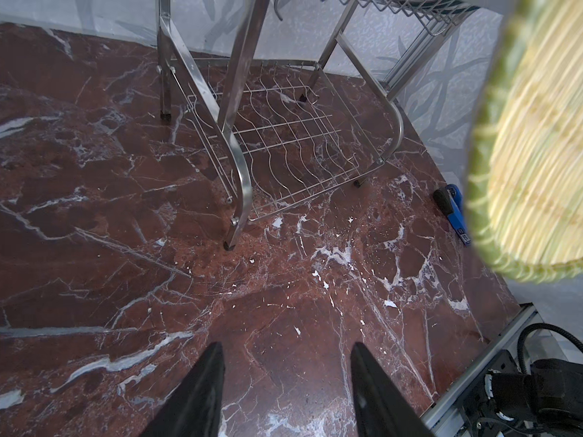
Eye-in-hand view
Between point (x=564, y=186) and point (x=242, y=304), the one that comes first in depth is point (x=564, y=186).
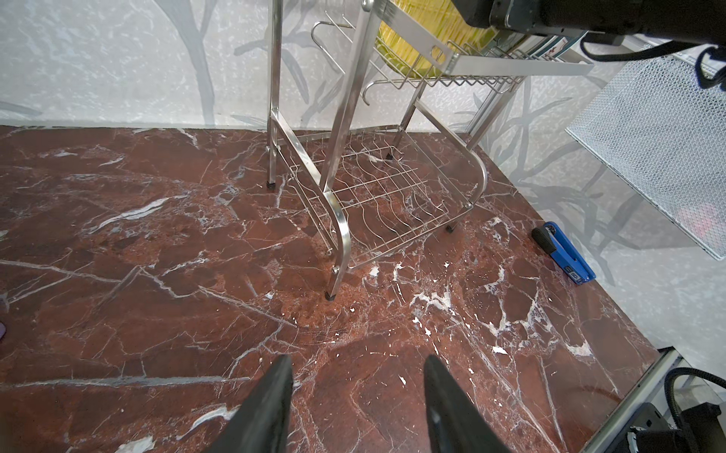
Between point (x=387, y=90) and point (x=151, y=65), the one that comes first in depth is point (x=151, y=65).
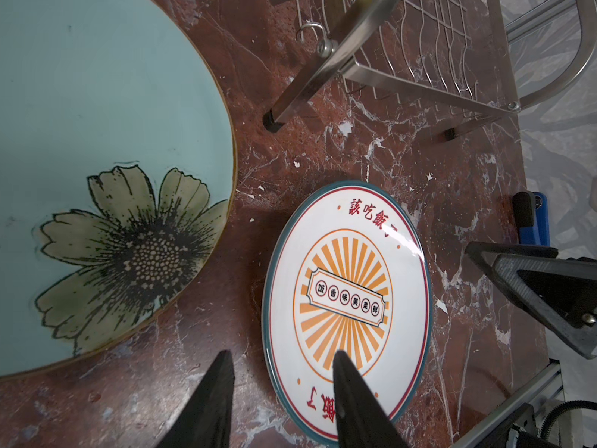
Between point (x=279, y=261) and point (x=460, y=260), the one that comes first in depth is point (x=279, y=261).
